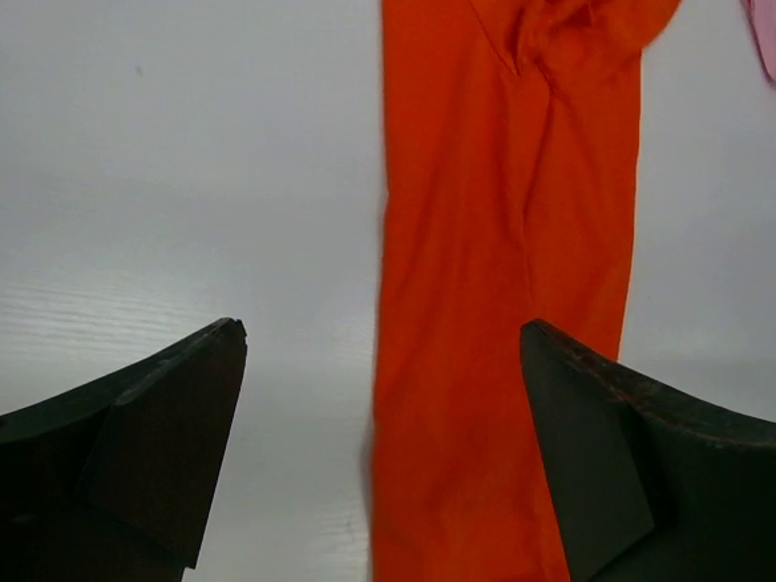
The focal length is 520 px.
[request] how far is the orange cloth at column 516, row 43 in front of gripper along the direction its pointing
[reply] 31.9cm.
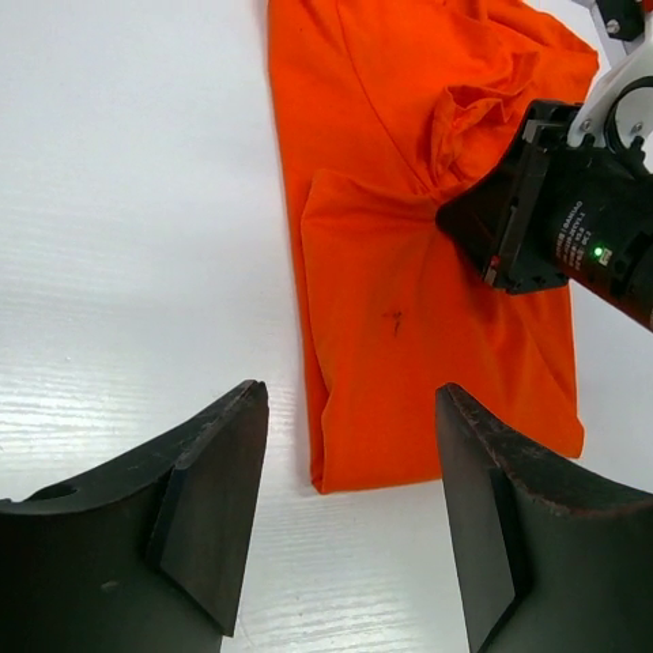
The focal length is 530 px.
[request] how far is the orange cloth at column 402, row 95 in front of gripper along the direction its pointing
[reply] 28.6cm.
